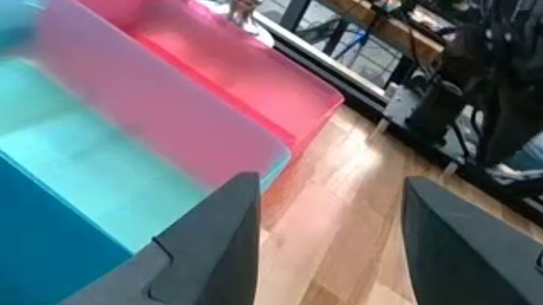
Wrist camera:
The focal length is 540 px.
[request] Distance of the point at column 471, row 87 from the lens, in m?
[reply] 0.70 m
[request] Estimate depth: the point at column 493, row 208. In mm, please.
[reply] 688 mm
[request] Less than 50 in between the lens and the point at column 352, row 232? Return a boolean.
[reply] true
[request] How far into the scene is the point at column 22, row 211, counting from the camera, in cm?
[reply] 24 cm
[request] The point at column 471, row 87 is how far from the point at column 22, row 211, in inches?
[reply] 23 in
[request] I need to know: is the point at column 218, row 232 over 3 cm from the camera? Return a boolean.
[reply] true
